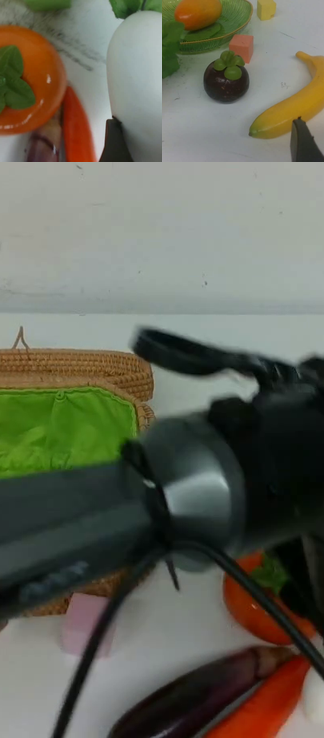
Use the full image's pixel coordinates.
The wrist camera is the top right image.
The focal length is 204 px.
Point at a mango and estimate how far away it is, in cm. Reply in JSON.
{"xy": [197, 13], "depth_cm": 42.0}
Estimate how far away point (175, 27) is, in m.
0.303
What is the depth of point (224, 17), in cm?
48.3
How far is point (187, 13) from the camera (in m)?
0.407
